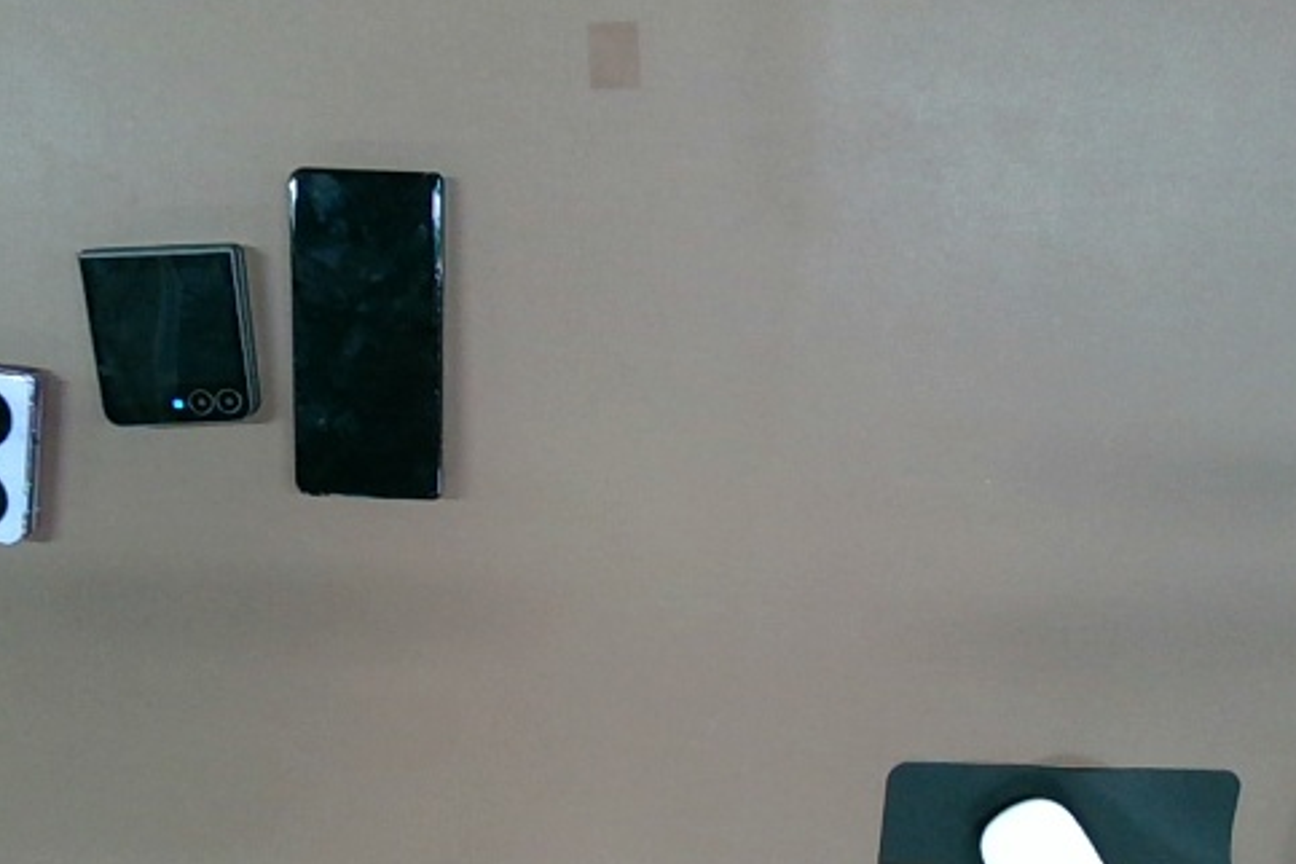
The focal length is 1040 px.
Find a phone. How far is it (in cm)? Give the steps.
Location: (170, 309)
Edge pixels: (161, 248), (178, 421)
Apparent size = √((178 - 161)² + (421 - 248)²) = 174 px
Physical size ≈ 8.2 cm
Depth = focal length × physical size / apparent size = 1040 × 8.2 / 174 = 49.0 cm
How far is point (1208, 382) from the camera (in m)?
0.53
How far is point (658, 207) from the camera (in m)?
0.50
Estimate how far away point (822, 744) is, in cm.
56.7
